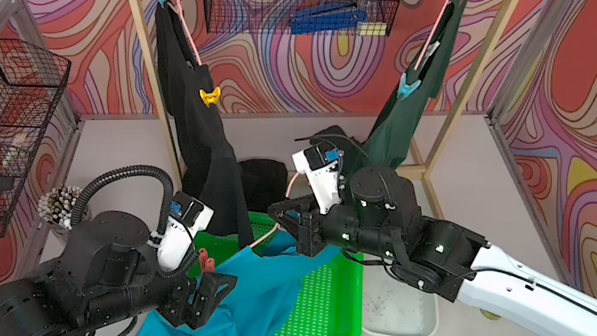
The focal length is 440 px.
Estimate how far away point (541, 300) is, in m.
0.463
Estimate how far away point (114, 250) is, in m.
0.417
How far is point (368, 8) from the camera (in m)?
0.917
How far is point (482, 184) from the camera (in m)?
1.092
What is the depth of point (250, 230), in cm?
74.7
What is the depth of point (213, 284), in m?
0.512
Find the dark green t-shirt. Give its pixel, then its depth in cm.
(385, 144), 67.2 cm
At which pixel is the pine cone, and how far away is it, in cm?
(48, 204), 82.4 cm
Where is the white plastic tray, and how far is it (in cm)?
(394, 308), 89.3 cm
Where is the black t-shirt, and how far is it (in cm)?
(216, 190), 68.1 cm
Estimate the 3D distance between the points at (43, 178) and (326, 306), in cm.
76.4
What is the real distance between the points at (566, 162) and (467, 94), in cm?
33.7
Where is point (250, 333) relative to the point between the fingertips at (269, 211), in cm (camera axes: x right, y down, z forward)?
-3.1, 22.0, 8.4
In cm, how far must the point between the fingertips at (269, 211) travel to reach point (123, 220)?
27.6
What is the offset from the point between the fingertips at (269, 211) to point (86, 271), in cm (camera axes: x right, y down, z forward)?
-17.0, 2.2, -27.5
